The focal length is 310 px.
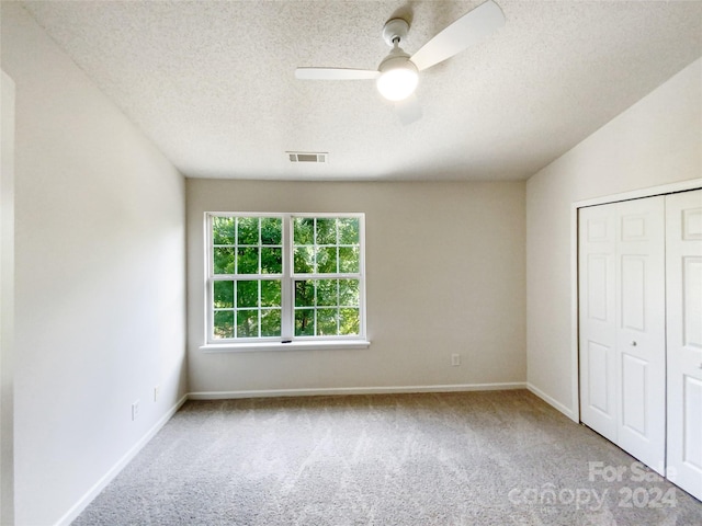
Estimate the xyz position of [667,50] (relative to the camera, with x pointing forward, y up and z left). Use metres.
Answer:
(1.81, 1.24, -1.85)

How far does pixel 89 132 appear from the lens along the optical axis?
1855mm

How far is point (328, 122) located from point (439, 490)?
2619 mm

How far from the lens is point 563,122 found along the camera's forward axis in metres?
2.41

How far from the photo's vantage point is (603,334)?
250 centimetres

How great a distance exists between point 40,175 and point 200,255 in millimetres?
1713

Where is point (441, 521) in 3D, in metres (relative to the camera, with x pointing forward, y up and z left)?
(1.70, -1.42, -0.50)

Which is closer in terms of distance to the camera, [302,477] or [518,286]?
[302,477]

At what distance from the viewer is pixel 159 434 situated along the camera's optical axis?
8.35 feet

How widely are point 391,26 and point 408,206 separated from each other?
6.33 feet

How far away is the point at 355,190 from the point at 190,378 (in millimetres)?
2611

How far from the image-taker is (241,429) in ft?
8.65

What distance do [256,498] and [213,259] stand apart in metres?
2.24

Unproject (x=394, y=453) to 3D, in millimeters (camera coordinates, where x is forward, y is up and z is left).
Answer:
(2297, -1411, -321)

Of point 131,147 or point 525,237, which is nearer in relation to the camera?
point 131,147

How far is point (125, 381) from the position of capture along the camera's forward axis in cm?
218

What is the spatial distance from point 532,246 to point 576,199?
0.69m

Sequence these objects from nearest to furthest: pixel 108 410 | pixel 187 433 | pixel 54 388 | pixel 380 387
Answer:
pixel 54 388 < pixel 108 410 < pixel 187 433 < pixel 380 387

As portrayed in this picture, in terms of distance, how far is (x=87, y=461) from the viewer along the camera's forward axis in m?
1.81

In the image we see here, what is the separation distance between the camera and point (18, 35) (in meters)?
1.42

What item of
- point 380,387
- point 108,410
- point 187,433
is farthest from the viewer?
point 380,387

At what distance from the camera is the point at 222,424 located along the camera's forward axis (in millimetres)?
2703
